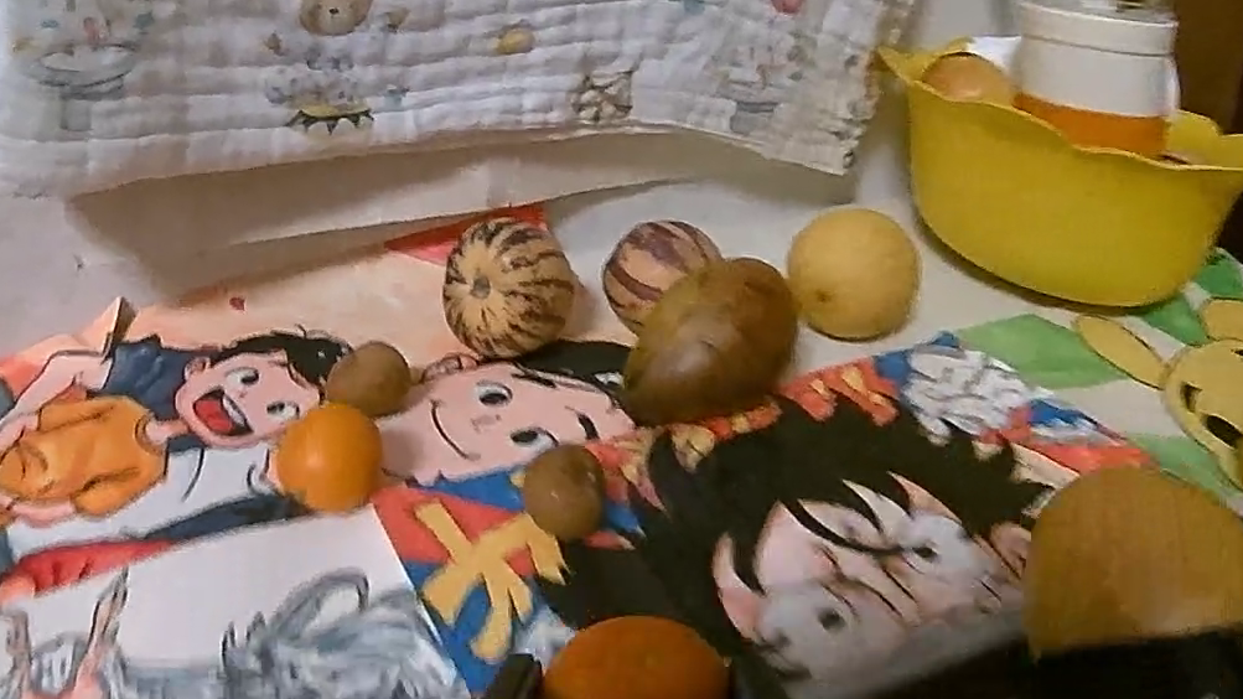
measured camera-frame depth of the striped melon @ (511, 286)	33.2 cm
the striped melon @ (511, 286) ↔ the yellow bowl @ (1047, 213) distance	24.8 cm
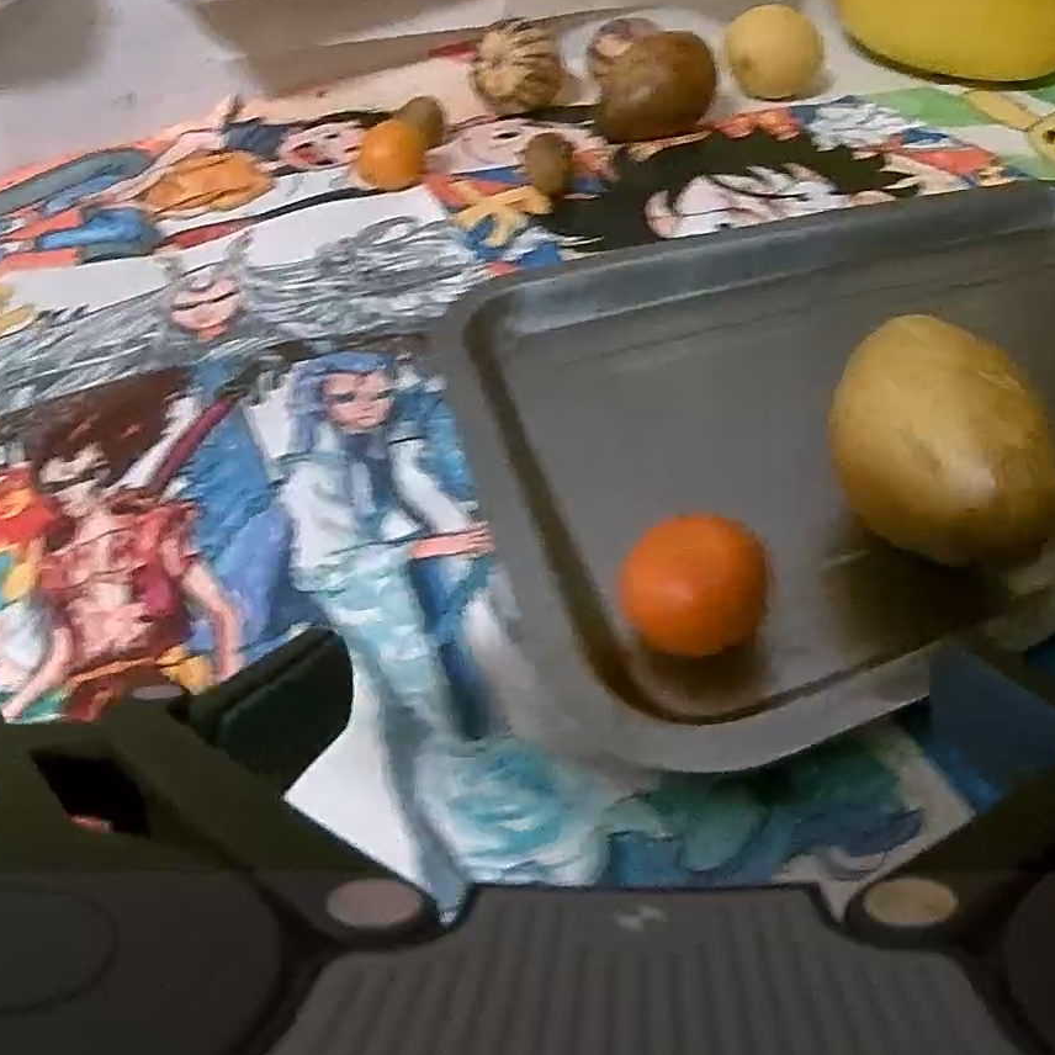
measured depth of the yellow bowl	48.6 cm
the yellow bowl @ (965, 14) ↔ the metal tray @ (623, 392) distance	36.6 cm
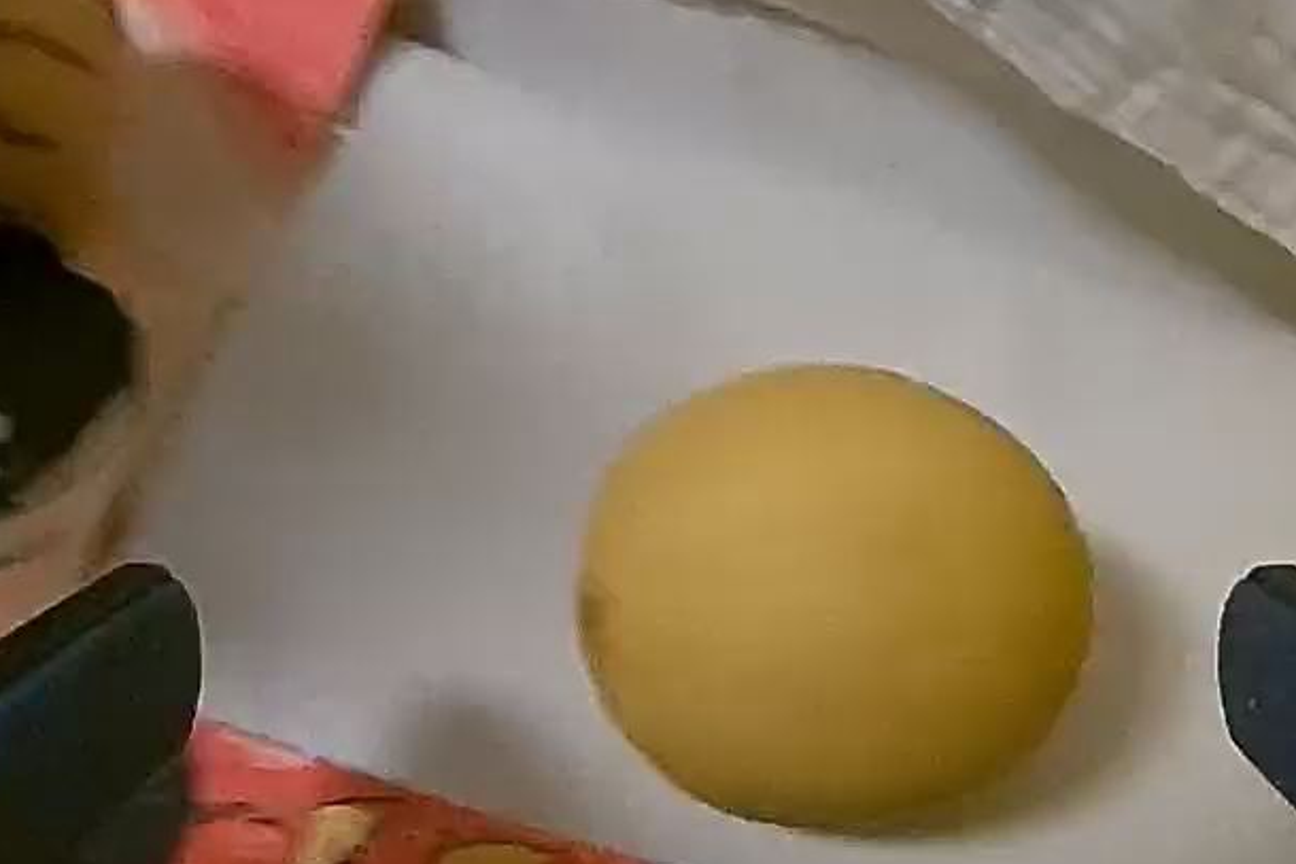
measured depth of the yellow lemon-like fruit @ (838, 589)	16.7 cm
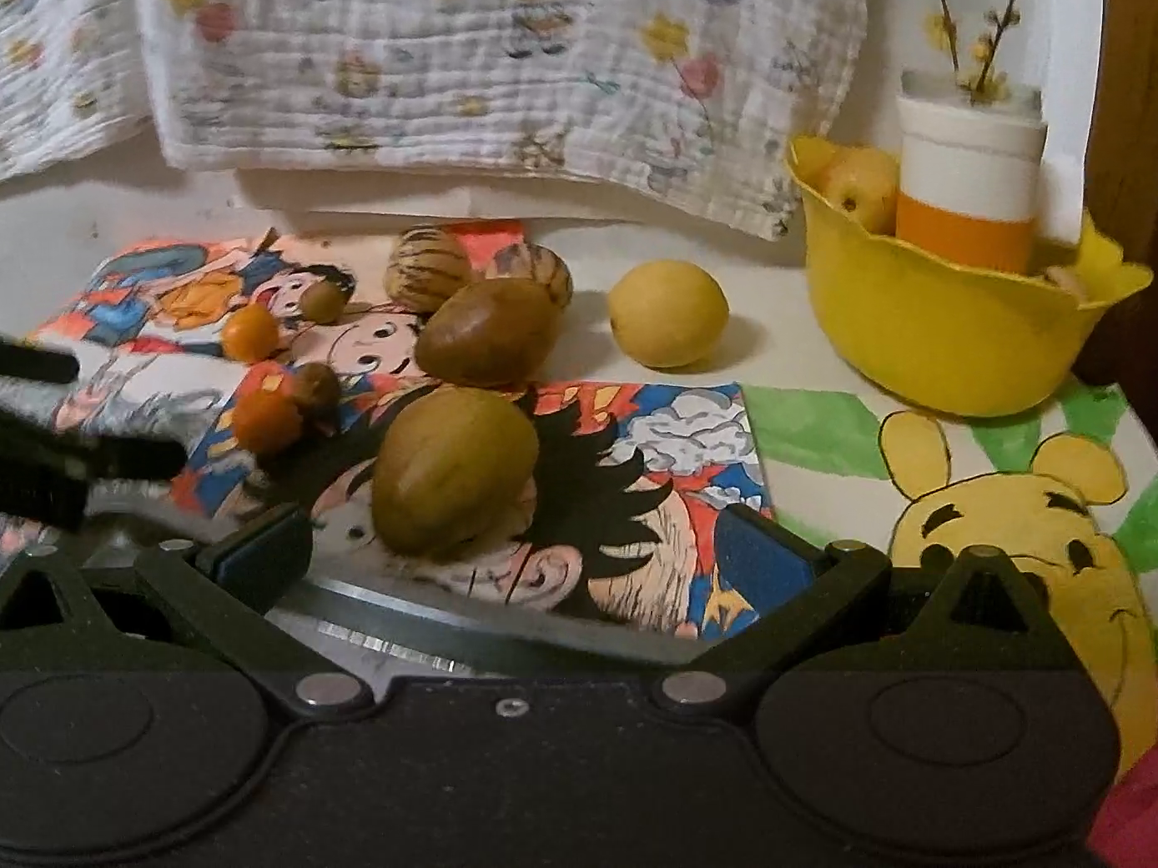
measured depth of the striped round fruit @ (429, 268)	35.2 cm
